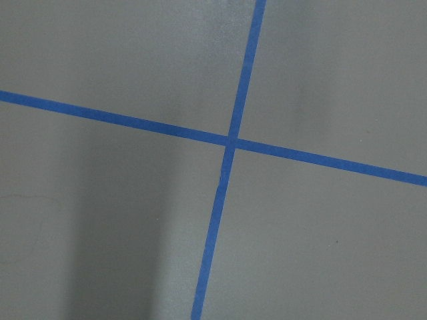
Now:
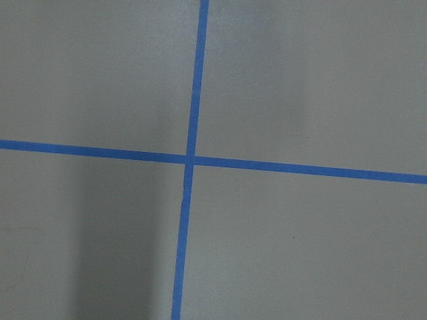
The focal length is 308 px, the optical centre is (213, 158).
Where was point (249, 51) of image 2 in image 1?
[312, 25]
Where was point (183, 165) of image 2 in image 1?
[223, 147]
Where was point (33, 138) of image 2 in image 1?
[58, 97]
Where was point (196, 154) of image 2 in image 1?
[239, 136]
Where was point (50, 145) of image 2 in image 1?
[76, 108]
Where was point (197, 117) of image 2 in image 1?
[245, 95]
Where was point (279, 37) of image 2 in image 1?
[349, 13]
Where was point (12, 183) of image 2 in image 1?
[30, 145]
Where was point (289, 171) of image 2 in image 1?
[340, 167]
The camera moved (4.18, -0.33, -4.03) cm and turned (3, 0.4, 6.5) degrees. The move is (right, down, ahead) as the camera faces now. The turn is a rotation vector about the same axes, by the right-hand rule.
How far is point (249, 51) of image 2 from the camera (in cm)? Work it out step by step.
In image 1: (312, 25)
Lens distortion: small
With the camera's turn undone = (312, 25) rotated by (-3, -0.4, -6.5) degrees = (293, 34)
Parallax in x = 293 - 249 = 44 px
Pixels from centre = 293 - 213 = 80 px
Depth = (focal length * move right - pixels from centre * move ahead) / parallax = (308 * 4.18 - 80 * (-4.03)) / 44 = (1287.44 - (-322.4)) / 44 = 1609.84 / 44 = 36.6 cm
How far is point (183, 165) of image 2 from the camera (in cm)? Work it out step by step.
In image 1: (223, 147)
Lens distortion: small
With the camera's turn undone = (223, 147) rotated by (-3, -0.4, -6.5) degrees = (220, 162)
Parallax in x = 220 - 183 = 37 px
Pixels from centre = 220 - 213 = 7 px
Depth = (focal length * move right - pixels from centre * move ahead) / parallax = (308 * 4.18 - 7 * (-4.03)) / 37 = (1287.44 - (-28.21)) / 37 = 1315.65 / 37 = 35.6 cm
